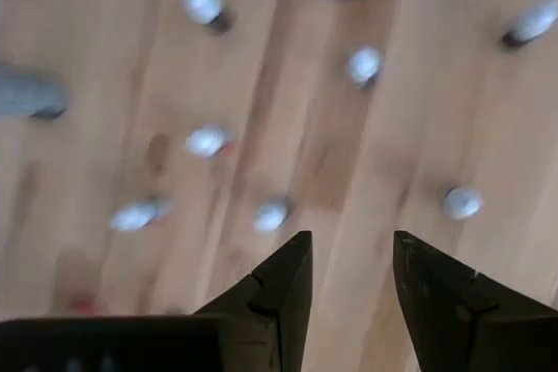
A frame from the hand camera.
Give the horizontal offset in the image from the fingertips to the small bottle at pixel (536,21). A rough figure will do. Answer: 11 cm to the right
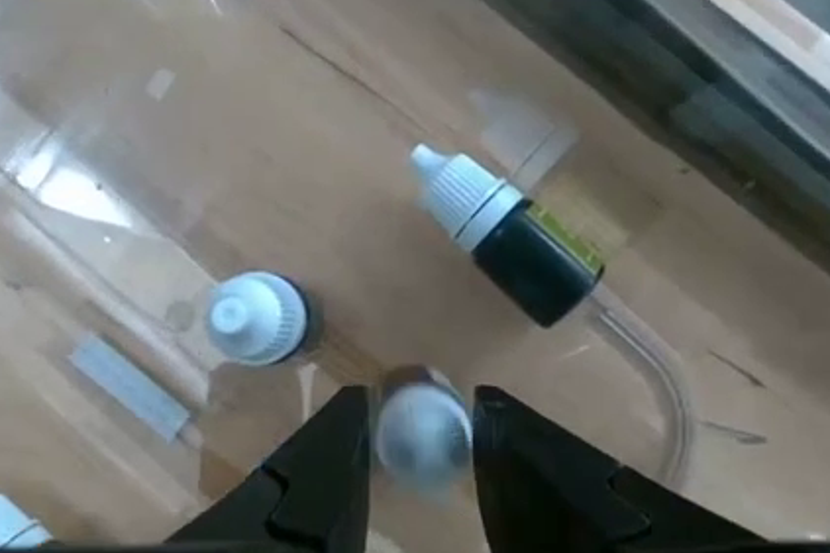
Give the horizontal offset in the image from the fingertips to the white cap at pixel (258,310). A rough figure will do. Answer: 3 cm to the left
